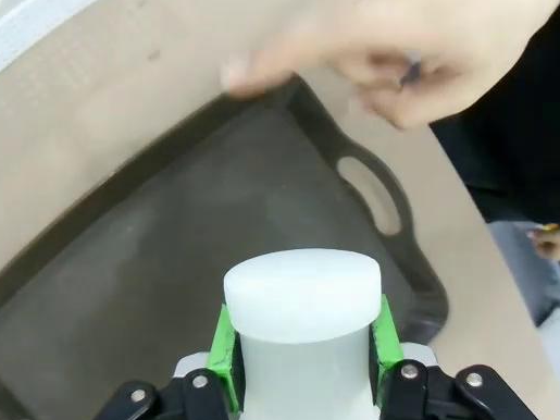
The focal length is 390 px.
Which one's further back, the spot at pixel (253, 332) or the spot at pixel (132, 409)? Tell me briefly.
Answer: That's the spot at pixel (253, 332).
So is the spot at pixel (213, 359) further from the camera than 7 centimetres, would you say? Write 1 for yes and 0 for no.
Answer: 1
What's the depth of the flask located at (299, 288) in this frame in cm? Tell me briefly.
Answer: Maybe 11.1 centimetres.
